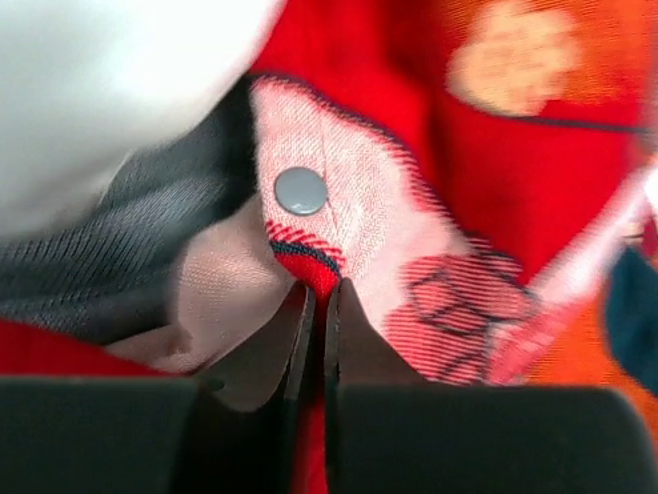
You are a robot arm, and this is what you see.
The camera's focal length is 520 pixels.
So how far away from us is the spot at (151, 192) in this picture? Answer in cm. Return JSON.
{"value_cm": 15.4}

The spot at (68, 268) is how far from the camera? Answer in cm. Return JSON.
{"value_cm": 15.6}

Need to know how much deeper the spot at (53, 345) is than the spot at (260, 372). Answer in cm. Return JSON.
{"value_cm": 7.8}

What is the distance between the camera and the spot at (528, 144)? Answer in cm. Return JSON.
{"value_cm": 15.6}

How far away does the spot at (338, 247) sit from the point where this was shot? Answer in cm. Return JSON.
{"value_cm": 14.7}

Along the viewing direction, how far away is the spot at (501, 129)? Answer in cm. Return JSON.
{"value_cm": 15.6}

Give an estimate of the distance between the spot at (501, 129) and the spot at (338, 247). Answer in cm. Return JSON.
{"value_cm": 6.2}

